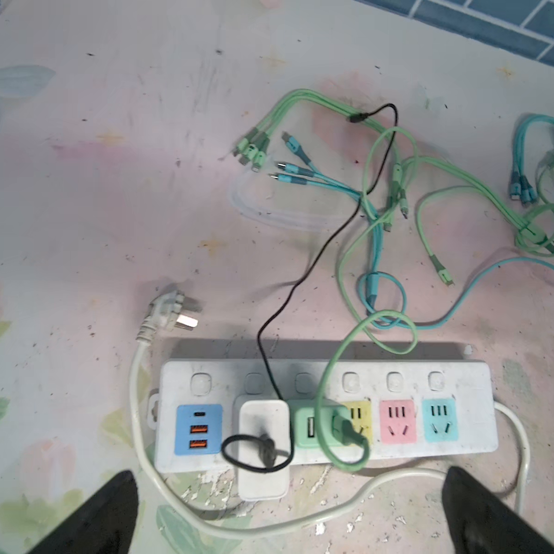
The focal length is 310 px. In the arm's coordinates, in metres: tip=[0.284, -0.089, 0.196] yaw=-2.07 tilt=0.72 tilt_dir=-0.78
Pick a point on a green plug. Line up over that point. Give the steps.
Green plug: at (309, 425)
Going straight down, the gripper lands at: (245, 429)
Gap right in the image ~ 0.045 m
Gap up in the image ~ -0.002 m
Image right, in the arm's axes = (cos(yaw), sin(yaw)) = (cos(-2.07), sin(-2.07)) = (-0.479, -0.878)
Image up, in the arm's axes = (-sin(yaw), cos(yaw)) = (0.878, -0.479)
Move = gap right * image right + gap up * image up = 0.045 * (-0.479, -0.878) + (-0.002) * (0.878, -0.479) = (-0.023, -0.039) m
Target = tip + move = (0.284, -0.089) + (-0.023, -0.039) = (0.261, -0.128) m
Distance to move = sqrt((-0.023)**2 + (-0.039)**2) = 0.045 m
Already lined up (within 0.02 m)? 0.045 >= 0.02, so no
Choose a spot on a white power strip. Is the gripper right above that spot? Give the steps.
White power strip: at (471, 407)
Going straight down, the gripper lands at: (245, 429)
Gap right in the image ~ 0.215 m
Gap up in the image ~ 0.002 m
Image right, in the arm's axes = (cos(yaw), sin(yaw)) = (cos(-2.07), sin(-2.07)) = (-0.479, -0.878)
Image up, in the arm's axes = (-sin(yaw), cos(yaw)) = (0.878, -0.479)
Move = gap right * image right + gap up * image up = 0.215 * (-0.479, -0.878) + 0.002 * (0.878, -0.479) = (-0.101, -0.190) m
Target = tip + move = (0.284, -0.089) + (-0.101, -0.190) = (0.183, -0.279) m
Distance to move = sqrt((-0.101)**2 + (-0.190)**2) = 0.215 m
Lined up (within 0.02 m)? 0.215 >= 0.02, so no
